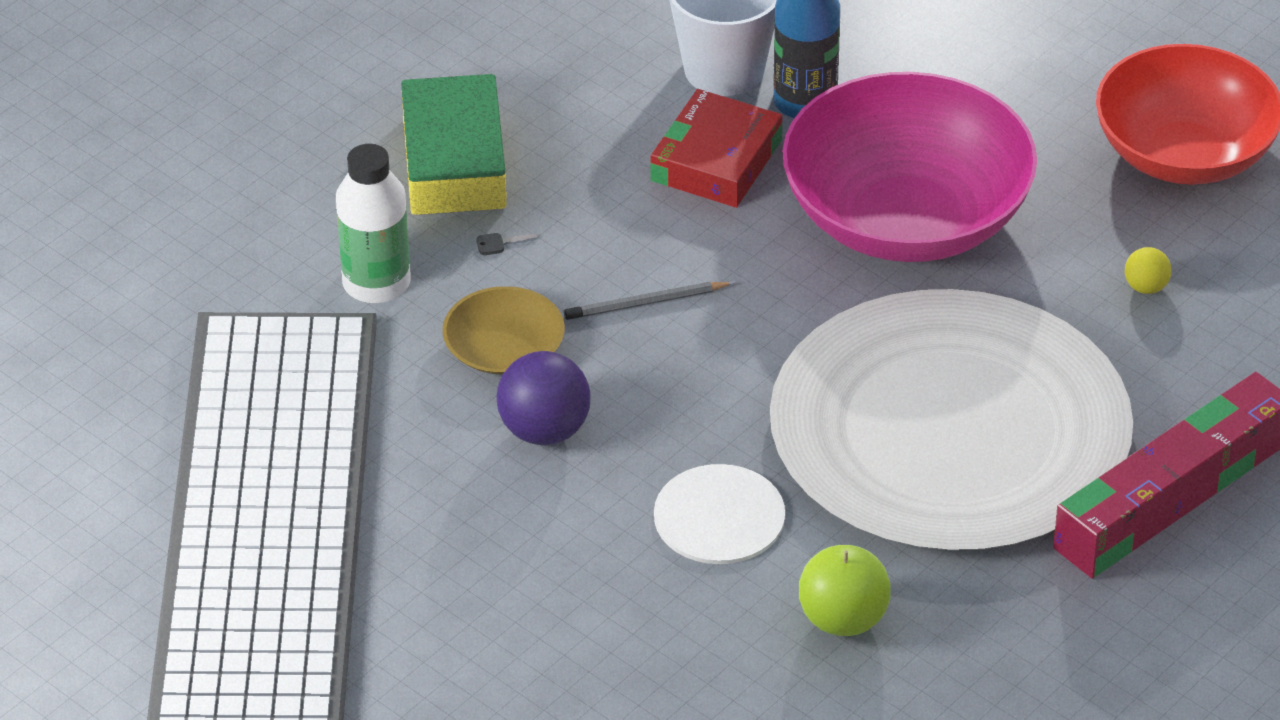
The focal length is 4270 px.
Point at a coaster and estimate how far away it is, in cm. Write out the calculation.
Location: (719, 514)
Edge pixels: (654, 514), (784, 514)
Size in the image = 784 - 654 = 130 px
True size ~ 9.1 cm
Distance from the camera = focal length * true size / size in the image = 4270 * 9.1 / 130 = 298.9 cm
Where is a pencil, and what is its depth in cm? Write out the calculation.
Location: (643, 299)
Edge pixels: (564, 314), (734, 282)
Size in the image = sqrt((734 - 564)**2 + (314 - 282)**2) = 173 px
True size ~ 12.9 cm
Distance from the camera = focal length * true size / size in the image = 4270 * 12.9 / 173 = 318.4 cm
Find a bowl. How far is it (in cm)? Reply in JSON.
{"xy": [1188, 112], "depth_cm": 327.7}
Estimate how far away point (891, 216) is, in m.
3.20
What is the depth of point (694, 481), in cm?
300.8
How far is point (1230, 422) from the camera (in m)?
2.99
